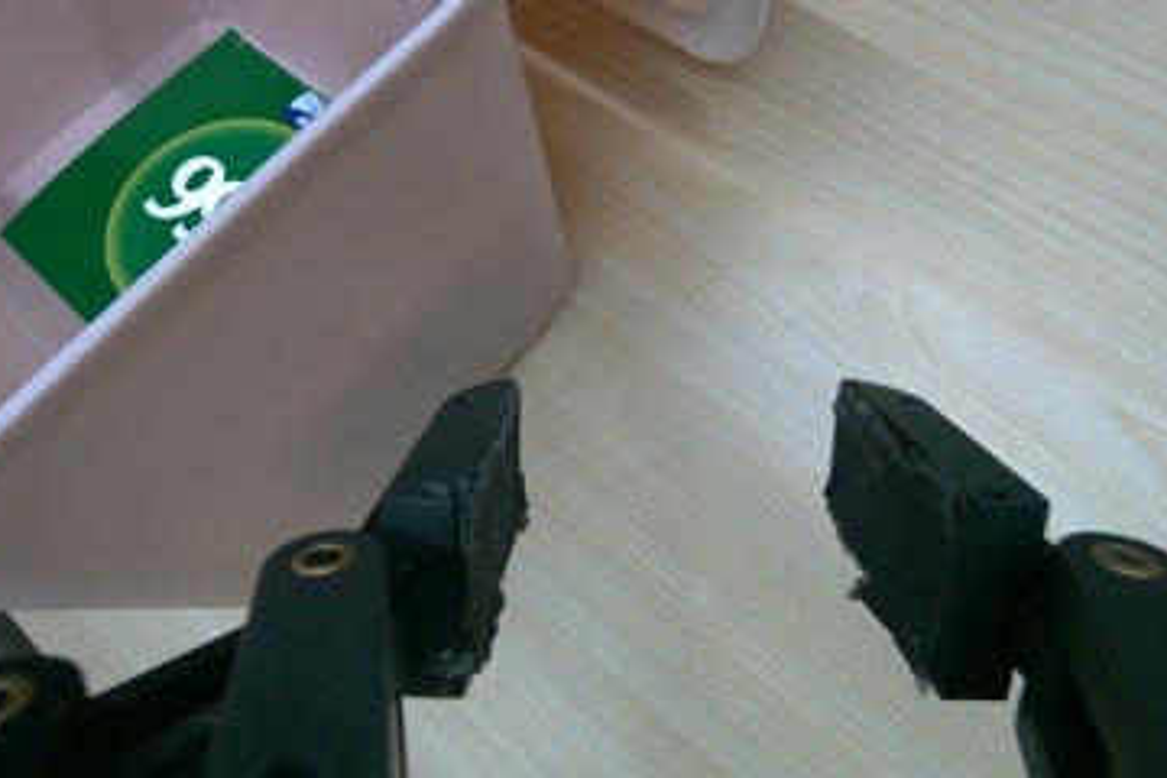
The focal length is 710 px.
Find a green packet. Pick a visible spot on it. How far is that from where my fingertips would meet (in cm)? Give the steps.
Where the fingertips would meet: at (670, 429), depth ≈ 11.2 cm
Green packet: at (141, 186), depth ≈ 16.5 cm
Ahead = object depth - fingertip depth = 16.5 - 11.2 = 5.3 cm
Right of the fingertips ≈ -12.0 cm
Down from the fingertips ≈ -5.4 cm
Straight-line distance = √(ahead² + right² + down²) = √(5.3² + (-12.0)² + (-5.4)²) = 14.2 cm
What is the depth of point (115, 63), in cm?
27.1
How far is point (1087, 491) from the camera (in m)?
0.200
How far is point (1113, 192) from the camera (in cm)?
22.8
